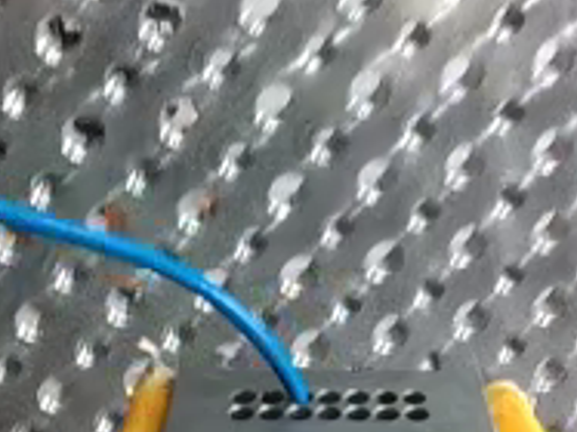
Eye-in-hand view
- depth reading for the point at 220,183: 8.0 inches.
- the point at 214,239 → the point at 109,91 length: 1.6 inches.
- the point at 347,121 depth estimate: 7.8 inches.
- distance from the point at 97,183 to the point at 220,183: 1.0 inches.
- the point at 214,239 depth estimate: 8.1 inches.
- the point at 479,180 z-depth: 8.2 inches.
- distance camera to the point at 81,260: 8.1 inches.
